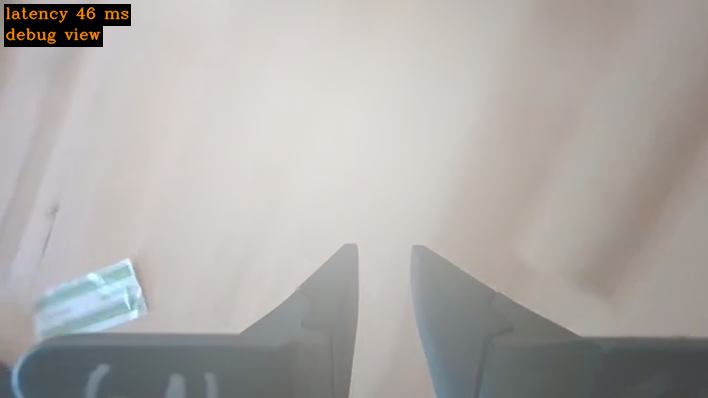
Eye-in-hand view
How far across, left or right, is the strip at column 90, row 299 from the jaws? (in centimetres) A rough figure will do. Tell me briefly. About 17 centimeters to the left, I think.
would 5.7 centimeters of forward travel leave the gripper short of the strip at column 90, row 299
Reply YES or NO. YES.
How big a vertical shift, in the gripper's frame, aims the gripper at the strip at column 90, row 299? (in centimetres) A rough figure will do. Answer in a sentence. The strip at column 90, row 299 is 7 centimeters down.
